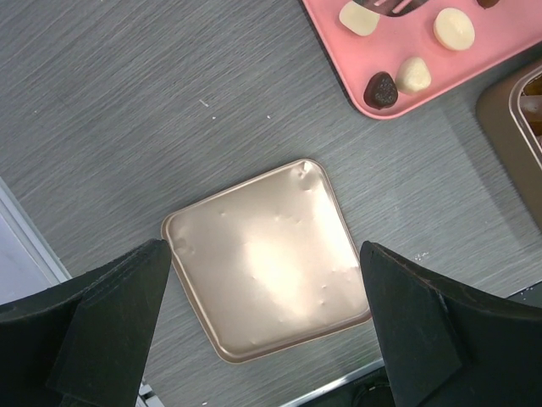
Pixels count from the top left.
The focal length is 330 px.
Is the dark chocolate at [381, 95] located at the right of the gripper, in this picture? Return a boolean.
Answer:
true
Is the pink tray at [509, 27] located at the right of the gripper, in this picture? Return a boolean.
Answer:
true
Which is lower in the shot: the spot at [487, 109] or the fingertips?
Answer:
The fingertips are lower in the shot.
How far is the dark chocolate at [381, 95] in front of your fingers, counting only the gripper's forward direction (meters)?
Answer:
About 0.188m along the axis.
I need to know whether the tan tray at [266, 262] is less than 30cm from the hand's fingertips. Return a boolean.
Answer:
true
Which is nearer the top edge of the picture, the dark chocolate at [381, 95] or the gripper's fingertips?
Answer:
The dark chocolate at [381, 95] is closer to the top edge than the gripper's fingertips.
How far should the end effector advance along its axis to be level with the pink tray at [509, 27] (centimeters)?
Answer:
Close to 22.7cm.
